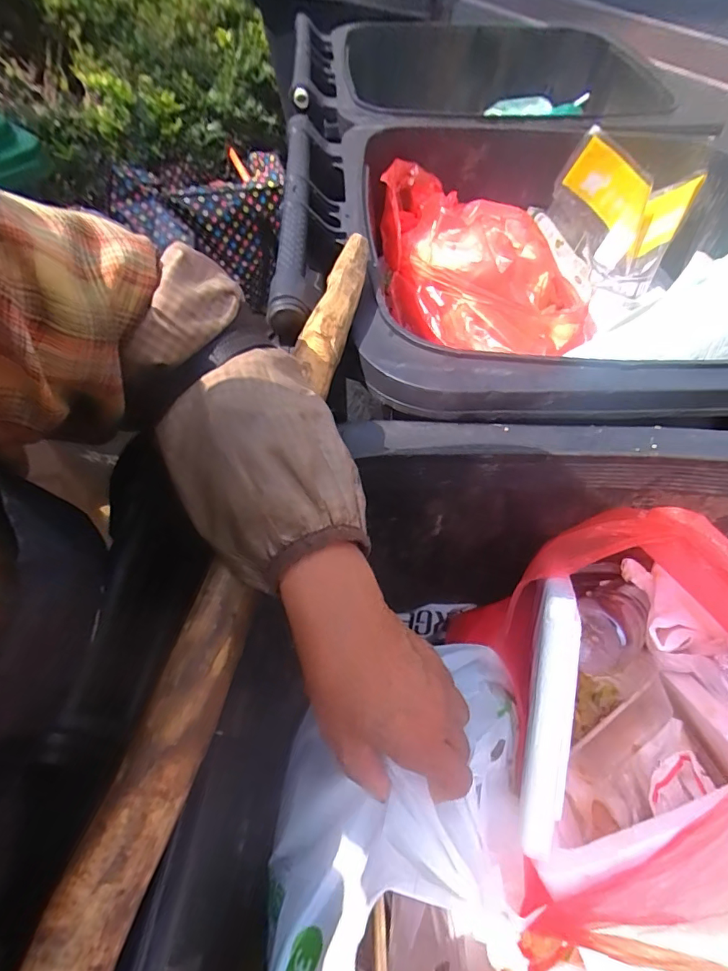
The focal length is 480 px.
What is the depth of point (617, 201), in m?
0.698
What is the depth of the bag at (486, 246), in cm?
66.6
